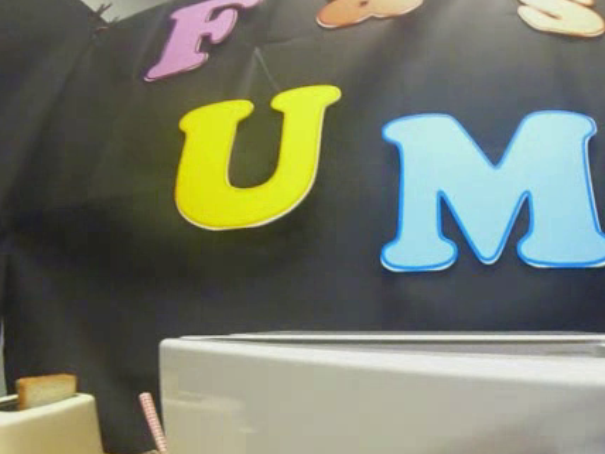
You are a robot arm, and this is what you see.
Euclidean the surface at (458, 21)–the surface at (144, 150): 26.0 inches
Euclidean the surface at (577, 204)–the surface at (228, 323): 22.8 inches
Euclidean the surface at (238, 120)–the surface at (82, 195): 14.6 inches
